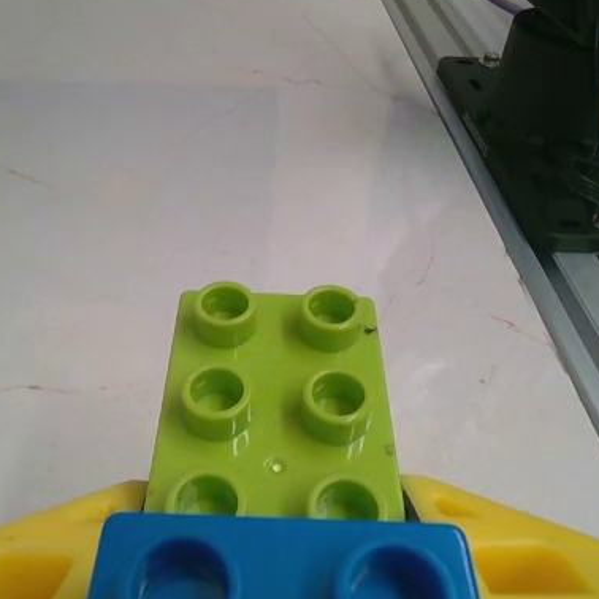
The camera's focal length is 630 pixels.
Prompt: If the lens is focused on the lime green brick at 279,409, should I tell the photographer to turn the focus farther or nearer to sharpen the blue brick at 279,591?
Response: nearer

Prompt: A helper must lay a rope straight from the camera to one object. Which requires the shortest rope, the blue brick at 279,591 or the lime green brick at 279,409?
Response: the blue brick

